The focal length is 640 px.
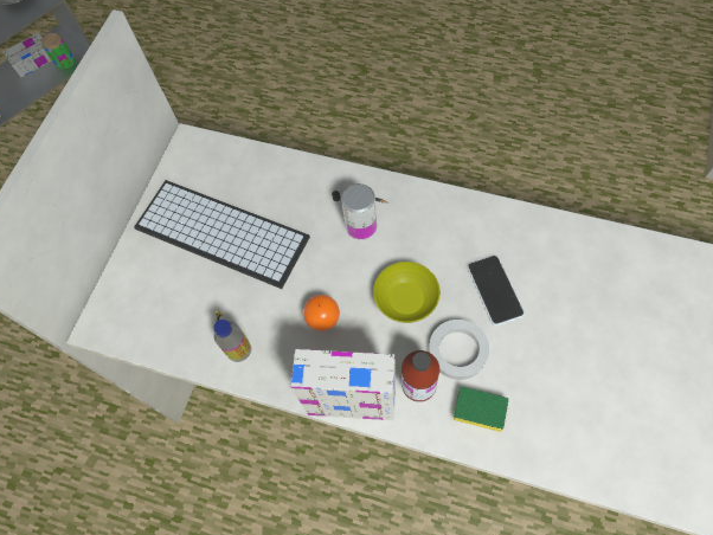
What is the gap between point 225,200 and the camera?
54.92 inches

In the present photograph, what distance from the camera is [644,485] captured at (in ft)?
3.592

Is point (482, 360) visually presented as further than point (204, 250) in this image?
No

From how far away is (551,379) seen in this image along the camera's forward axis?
1.183 metres

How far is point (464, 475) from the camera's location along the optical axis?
1.851 metres

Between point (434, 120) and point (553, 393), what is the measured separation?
145.8 cm

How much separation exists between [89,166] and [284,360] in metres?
0.531

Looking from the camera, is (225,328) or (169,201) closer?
(225,328)

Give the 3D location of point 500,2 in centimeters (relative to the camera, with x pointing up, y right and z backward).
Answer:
(109.3, 59.4, -262.7)

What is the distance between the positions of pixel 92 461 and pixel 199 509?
0.370m

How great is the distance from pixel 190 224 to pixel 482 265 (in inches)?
24.34

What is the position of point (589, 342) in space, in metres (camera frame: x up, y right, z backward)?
(-0.143, 0.443, -1.208)

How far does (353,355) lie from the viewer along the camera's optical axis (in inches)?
39.72

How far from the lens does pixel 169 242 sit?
4.415ft

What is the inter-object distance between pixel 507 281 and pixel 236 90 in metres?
1.642

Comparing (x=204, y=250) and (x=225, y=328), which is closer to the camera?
(x=225, y=328)

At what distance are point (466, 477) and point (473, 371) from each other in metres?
0.800

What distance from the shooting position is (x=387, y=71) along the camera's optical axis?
2.510m

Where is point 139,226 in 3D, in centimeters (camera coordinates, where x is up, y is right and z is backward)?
(8.7, -46.4, -136.4)

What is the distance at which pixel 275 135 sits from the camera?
2412 mm

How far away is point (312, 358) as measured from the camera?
1011 mm
